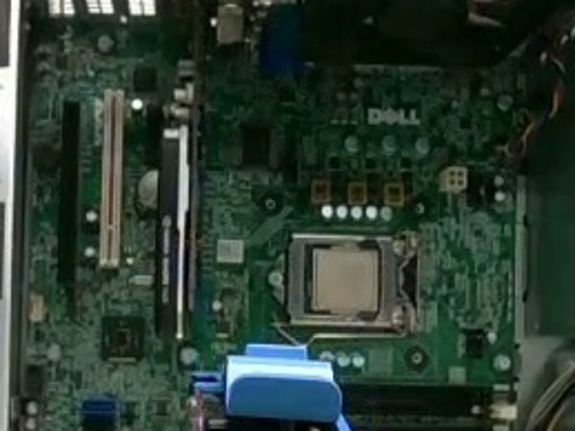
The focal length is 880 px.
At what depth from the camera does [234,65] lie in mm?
451

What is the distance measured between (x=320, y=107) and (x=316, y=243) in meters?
0.069

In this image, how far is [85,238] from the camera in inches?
16.79

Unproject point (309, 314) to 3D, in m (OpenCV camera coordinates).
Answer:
(0.010, 0.049, 0.431)

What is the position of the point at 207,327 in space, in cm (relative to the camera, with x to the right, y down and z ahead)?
(-4.0, 5.5, 42.9)

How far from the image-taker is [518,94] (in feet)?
1.534

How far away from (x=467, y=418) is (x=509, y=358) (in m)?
0.037

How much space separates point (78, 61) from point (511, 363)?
0.862 ft

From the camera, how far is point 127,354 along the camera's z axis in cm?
42.1

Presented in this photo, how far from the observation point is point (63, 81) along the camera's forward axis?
439mm

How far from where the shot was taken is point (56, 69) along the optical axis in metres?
0.439

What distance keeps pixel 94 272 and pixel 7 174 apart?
150 millimetres

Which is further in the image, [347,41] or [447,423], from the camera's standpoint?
[447,423]

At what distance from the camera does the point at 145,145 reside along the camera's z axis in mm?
435

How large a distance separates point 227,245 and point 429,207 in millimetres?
103

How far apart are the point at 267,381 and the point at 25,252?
32.4 cm

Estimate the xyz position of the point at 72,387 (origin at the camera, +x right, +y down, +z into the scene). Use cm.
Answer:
(-10.5, 8.4, 41.5)

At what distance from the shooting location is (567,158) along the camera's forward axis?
0.425 m

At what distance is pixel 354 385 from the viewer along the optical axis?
1.408 feet

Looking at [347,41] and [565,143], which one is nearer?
[347,41]
